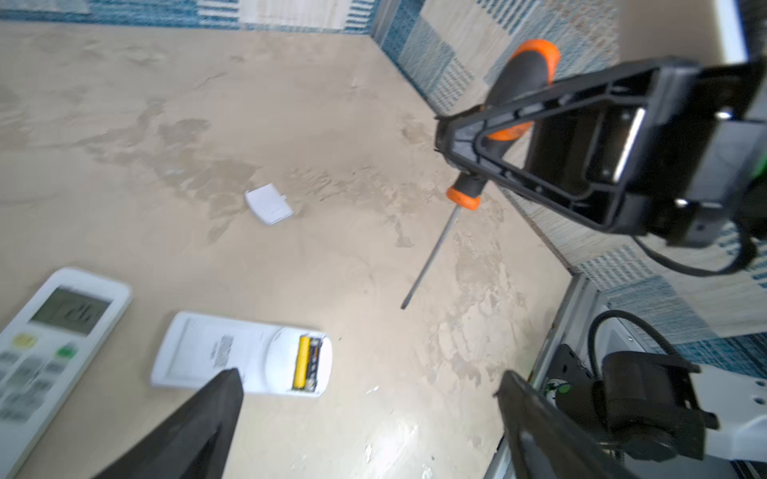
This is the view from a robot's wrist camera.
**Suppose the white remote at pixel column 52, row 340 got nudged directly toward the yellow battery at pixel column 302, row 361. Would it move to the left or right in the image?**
Right

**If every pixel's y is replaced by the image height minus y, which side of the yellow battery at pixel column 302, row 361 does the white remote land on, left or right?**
Left

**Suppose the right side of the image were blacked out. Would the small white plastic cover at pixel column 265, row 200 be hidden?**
No

